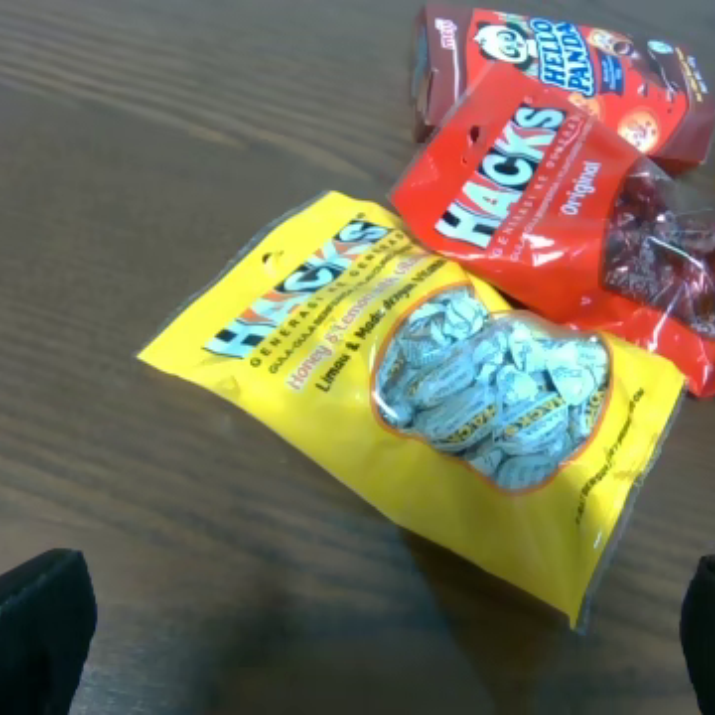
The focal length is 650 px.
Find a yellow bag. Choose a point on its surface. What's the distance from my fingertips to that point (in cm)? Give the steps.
Where the fingertips would meet: pixel (377, 587), depth ≈ 9.5 cm
Yellow bag: pixel (483, 418), depth ≈ 18.8 cm
Ahead = object depth - fingertip depth = 18.8 - 9.5 = 9.3 cm
Right of the fingertips ≈ 3.0 cm
Down from the fingertips ≈ -1.6 cm
Distance = sqrt(ahead^2 + right^2 + down^2) = sqrt(9.3^2 + 3.0^2 + (-1.6)^2) = 9.9 cm
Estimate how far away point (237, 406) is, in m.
0.221
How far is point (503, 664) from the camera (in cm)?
18.8
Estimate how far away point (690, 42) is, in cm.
42.0
